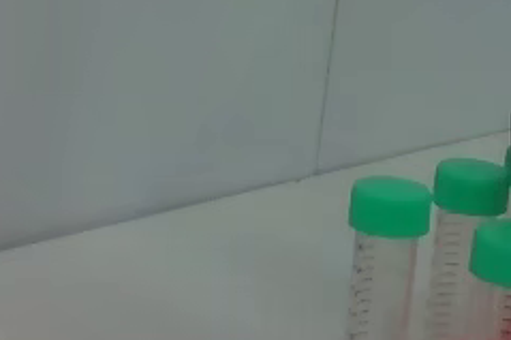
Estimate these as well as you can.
the green cap at (390, 208) distance to camera ... 13.0 inches
the green cap at (390, 208) breadth ... 0.8 inches
